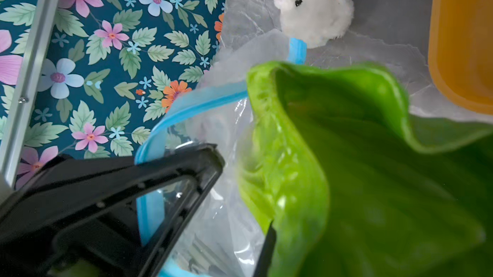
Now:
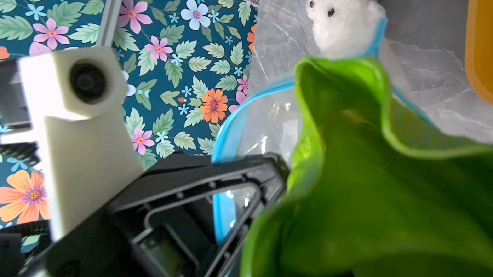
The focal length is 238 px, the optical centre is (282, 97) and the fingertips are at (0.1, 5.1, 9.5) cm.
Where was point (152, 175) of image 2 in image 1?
[48, 190]
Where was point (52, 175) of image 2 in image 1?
out of view
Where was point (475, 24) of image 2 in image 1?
[438, 20]
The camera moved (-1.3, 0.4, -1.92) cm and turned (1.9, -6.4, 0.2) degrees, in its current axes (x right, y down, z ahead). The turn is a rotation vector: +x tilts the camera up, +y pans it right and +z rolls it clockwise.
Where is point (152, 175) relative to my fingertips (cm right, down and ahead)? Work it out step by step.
Match in image 1: (48, 190)
Lens distortion: small
With the camera's turn undone = (48, 190) rotated by (-1.9, 6.4, -0.2) degrees = (93, 191)
Disparity in x = 93 − 152 = -59 px
Pixels from centre = 93 − 282 = -189 px
Depth = (focal length × move right − pixels from centre × move ahead) / disparity = (238 × (-1.3) − (-189) × (-1.92)) / (-59) = (-309.4 − 362.88) / (-59) = -672.28 / (-59) = 11.4 cm
Right of the camera ≈ -6.3 cm
Down from the camera ≈ 3.5 cm
Offset = (right, down, depth) − fingertips = (-6.3, 3.5, 11.4) − (0.1, 5.1, 9.5) = (-6.4, -1.6, 1.9) cm
If I closed now, would that point be between the fingertips? no
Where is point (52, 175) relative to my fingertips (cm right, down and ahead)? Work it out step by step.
Match in image 1: out of view, so can't triangulate
Depth by eye ≈ 10.4 cm
Right of the camera ≈ -10.2 cm
Down from the camera ≈ 3.2 cm
Offset = (right, down, depth) − fingertips = (-10.2, 3.2, 10.4) − (0.1, 5.1, 9.5) = (-10.3, -1.9, 0.9) cm
If I closed now, would that point be between the fingertips? no
